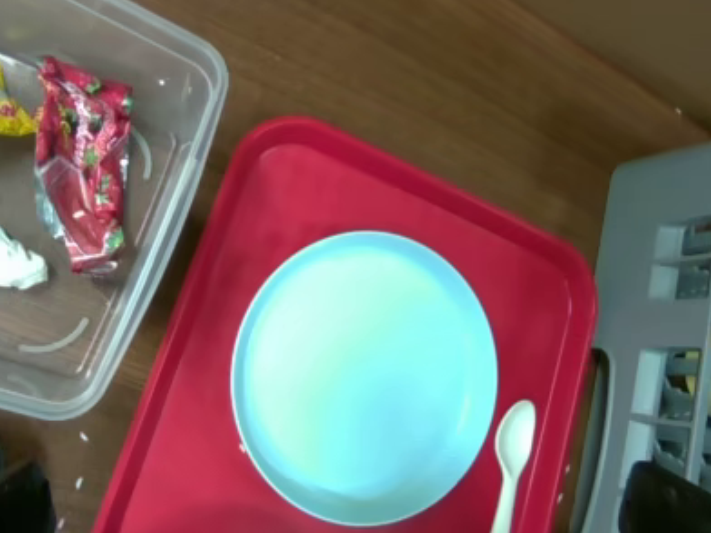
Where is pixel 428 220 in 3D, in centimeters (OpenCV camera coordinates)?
(5.3, -3.3, 42.9)

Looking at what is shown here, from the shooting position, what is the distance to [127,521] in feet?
1.062

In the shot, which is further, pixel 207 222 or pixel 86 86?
pixel 207 222

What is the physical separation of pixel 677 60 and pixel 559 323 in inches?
9.70

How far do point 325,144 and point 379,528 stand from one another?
25.8 cm

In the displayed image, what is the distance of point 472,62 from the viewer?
46.7cm

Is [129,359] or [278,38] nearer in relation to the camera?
[129,359]

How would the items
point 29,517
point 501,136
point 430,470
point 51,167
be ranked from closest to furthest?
point 29,517 → point 51,167 → point 430,470 → point 501,136

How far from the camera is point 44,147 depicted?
0.310m

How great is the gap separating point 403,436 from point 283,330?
0.110m

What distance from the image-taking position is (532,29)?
0.496m

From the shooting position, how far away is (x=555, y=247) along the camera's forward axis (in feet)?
1.505

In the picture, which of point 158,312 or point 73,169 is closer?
point 73,169

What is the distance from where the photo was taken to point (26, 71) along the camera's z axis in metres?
0.333

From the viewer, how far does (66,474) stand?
1.043 feet

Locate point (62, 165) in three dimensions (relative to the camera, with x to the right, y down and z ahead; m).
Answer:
(-0.160, -0.055, 0.317)

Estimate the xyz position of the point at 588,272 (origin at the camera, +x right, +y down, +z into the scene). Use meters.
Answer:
(0.182, 0.005, 0.464)

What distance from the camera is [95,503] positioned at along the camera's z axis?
0.321 meters

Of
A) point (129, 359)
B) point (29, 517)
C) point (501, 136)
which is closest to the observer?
point (29, 517)

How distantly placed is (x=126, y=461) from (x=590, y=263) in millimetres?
379

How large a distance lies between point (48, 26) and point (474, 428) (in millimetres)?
348

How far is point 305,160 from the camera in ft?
1.302

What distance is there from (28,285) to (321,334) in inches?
6.85
